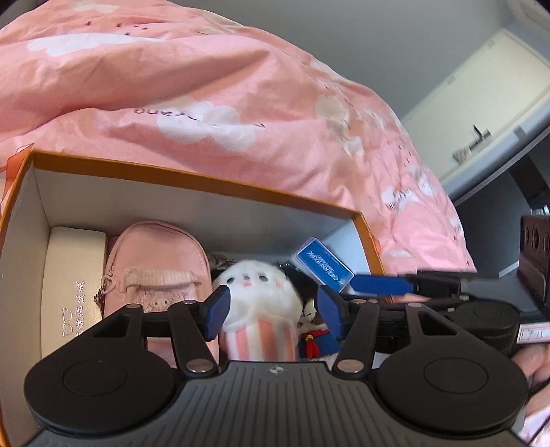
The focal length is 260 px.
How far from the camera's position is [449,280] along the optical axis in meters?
0.165

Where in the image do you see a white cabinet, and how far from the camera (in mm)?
(481, 113), 1486 mm

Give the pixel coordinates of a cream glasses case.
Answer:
(70,281)

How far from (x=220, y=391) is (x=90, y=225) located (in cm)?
19.1

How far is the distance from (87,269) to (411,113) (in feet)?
9.083

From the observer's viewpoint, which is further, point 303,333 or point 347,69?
point 347,69

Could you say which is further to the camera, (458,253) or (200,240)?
(458,253)

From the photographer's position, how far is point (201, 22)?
47.5 centimetres

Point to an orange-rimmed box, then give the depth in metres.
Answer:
(193, 179), 0.162 metres

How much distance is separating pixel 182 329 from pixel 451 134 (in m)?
2.473

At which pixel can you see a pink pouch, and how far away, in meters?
[154,264], 0.170 meters

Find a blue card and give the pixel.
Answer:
(325, 266)

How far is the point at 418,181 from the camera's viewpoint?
81.8 cm

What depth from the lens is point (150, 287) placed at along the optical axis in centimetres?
16.0

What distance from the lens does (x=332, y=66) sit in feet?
5.586

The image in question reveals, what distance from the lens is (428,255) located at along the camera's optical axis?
42.0cm

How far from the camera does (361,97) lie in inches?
39.17

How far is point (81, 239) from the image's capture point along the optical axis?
0.167 metres

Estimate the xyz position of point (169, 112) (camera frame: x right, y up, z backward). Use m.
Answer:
(-0.131, 0.145, -0.275)

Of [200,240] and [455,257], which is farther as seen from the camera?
[455,257]

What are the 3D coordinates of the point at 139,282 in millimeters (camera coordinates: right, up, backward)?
(-93, -36, -155)

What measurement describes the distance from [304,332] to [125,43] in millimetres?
396
